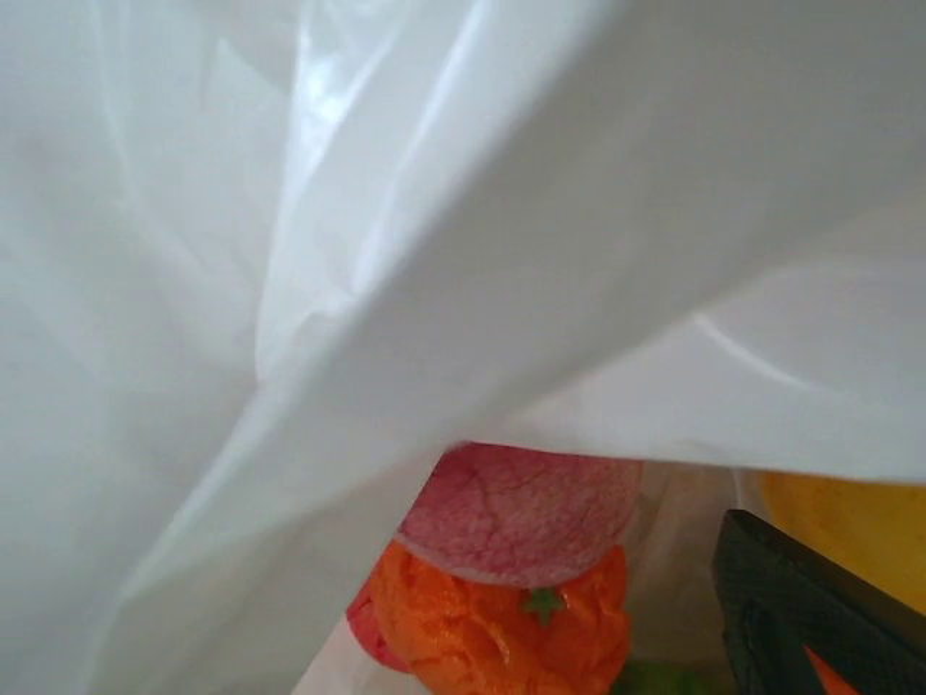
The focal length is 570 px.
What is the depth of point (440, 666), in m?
0.12
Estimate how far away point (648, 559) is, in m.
0.17
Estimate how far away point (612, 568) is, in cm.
13.5
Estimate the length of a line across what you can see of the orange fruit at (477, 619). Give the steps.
Real span ≈ 5.9 cm
Edge pixels: (377, 617), (627, 622)
Span in the image = √((627 − 377)² + (622 − 617)²) = 250 px
